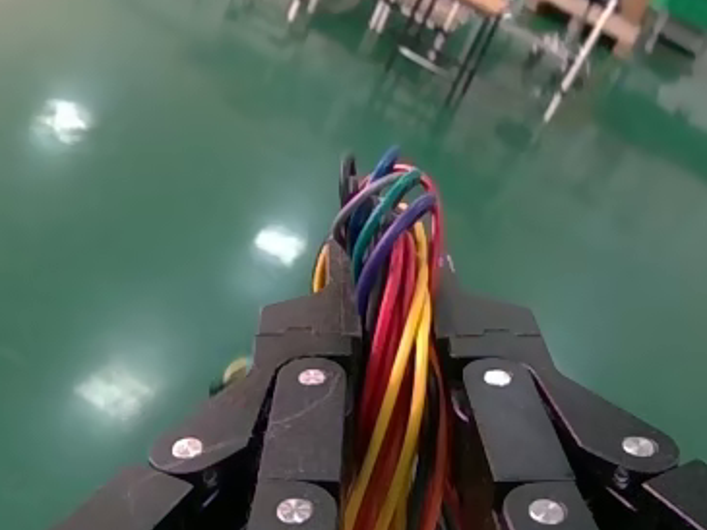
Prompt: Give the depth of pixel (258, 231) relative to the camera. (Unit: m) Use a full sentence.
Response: Looking through the camera, pixel (258, 231) is about 2.43 metres away.

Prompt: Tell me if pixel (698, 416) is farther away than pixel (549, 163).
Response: no

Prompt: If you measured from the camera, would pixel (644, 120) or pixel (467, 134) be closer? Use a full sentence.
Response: Between pixel (644, 120) and pixel (467, 134), the lens is nearest to pixel (467, 134).

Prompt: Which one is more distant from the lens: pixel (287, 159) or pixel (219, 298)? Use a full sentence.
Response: In terms of distance to the camera, between pixel (287, 159) and pixel (219, 298) the larger belongs to pixel (287, 159).

